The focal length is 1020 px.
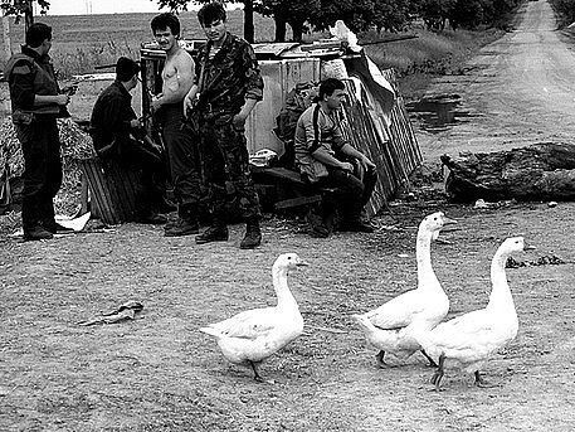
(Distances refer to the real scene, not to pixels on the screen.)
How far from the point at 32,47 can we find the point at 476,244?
17.1 ft

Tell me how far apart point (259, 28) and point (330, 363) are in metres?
60.5

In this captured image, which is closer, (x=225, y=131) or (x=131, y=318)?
(x=131, y=318)

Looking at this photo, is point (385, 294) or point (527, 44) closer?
point (385, 294)

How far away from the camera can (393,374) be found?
6.69 m

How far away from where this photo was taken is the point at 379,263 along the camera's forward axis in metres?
10.3

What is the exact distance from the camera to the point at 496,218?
1240 centimetres

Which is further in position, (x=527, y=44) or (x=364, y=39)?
(x=527, y=44)

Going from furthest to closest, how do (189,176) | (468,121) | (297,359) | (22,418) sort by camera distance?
(468,121), (189,176), (297,359), (22,418)

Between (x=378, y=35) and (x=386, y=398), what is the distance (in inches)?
2162

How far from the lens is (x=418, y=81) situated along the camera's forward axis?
134ft

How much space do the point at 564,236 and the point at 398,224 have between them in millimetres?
2091

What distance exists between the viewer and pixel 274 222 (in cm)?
1200

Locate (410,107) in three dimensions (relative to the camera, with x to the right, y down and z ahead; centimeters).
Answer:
(377, -331, 3098)

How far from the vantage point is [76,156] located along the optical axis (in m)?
14.0

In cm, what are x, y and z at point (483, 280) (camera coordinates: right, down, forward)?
(182, 59, 941)

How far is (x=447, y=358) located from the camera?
6216mm

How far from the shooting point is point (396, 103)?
1582 centimetres

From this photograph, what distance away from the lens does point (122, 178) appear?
39.6 ft

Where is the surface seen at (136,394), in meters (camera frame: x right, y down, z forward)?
(-0.92, 1.09, 6.21)

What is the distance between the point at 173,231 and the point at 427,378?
5.19 metres

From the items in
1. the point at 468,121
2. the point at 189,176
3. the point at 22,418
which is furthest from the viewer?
the point at 468,121

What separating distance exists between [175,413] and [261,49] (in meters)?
8.40
